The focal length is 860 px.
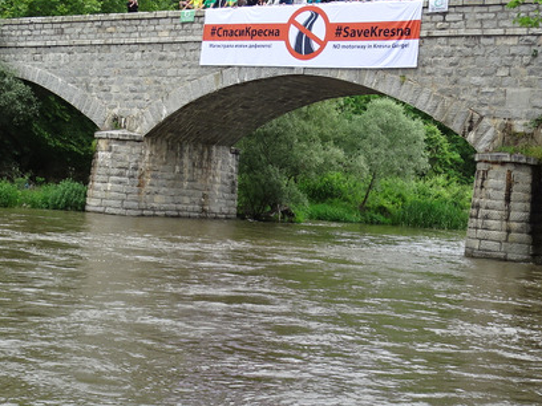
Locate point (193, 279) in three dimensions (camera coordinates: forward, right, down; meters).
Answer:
(9.98, -0.90, 0.88)

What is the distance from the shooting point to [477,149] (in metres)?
17.3

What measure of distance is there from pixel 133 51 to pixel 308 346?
1707cm

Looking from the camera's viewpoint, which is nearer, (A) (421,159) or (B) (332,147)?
(B) (332,147)

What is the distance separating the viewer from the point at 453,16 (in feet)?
56.5

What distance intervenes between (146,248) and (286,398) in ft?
29.4

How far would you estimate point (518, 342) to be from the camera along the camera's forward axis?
287 inches

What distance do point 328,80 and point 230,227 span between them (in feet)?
15.4

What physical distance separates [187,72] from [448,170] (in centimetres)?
2599

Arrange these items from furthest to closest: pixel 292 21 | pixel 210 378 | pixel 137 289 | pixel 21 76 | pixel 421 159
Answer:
pixel 421 159 > pixel 21 76 > pixel 292 21 > pixel 137 289 > pixel 210 378

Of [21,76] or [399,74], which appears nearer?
[399,74]

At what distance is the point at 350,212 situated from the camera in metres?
33.3

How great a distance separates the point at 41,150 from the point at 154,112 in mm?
9974

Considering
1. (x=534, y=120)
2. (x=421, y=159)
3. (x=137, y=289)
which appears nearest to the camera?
(x=137, y=289)

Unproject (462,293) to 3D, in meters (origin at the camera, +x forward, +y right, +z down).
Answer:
(10.62, 2.37, 1.12)

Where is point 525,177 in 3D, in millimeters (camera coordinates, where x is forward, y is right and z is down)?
(16285, 4821, -494)

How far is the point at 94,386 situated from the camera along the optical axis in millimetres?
4726

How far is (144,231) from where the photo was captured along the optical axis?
57.2 feet

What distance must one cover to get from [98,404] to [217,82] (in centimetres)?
1674

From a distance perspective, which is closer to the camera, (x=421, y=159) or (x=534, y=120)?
(x=534, y=120)

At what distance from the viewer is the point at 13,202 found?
23590 mm

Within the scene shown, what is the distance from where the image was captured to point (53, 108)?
29115 mm

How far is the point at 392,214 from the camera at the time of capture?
34.3 meters
